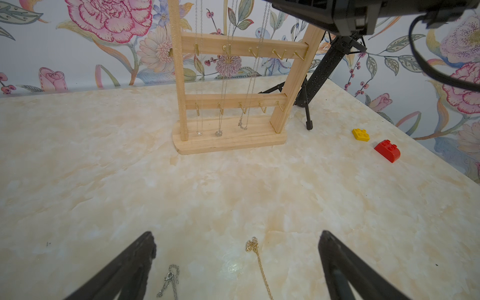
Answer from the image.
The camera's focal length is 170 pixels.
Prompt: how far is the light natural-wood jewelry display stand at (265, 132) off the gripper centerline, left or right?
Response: 6.4 cm right

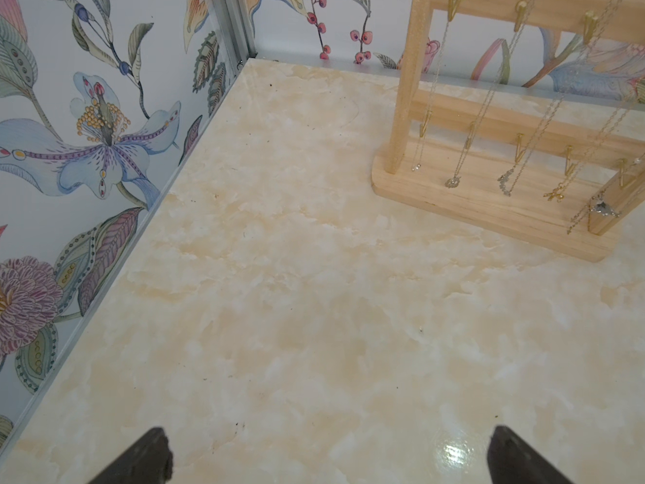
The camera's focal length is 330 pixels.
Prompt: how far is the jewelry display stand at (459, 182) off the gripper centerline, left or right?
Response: 14.3 cm right

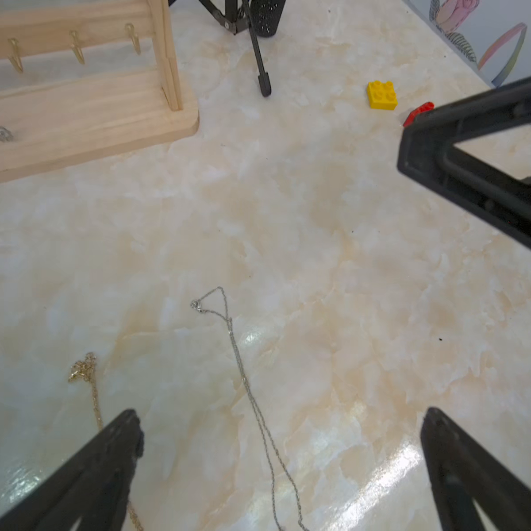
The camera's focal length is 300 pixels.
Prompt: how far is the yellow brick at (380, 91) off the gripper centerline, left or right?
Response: 11.7 cm right

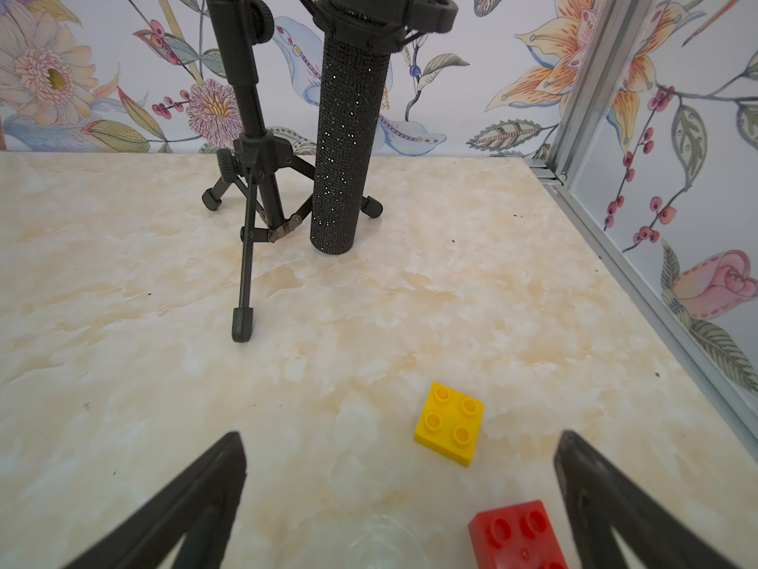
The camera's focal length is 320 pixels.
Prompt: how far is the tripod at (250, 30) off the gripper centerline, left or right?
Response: 9.0 cm left

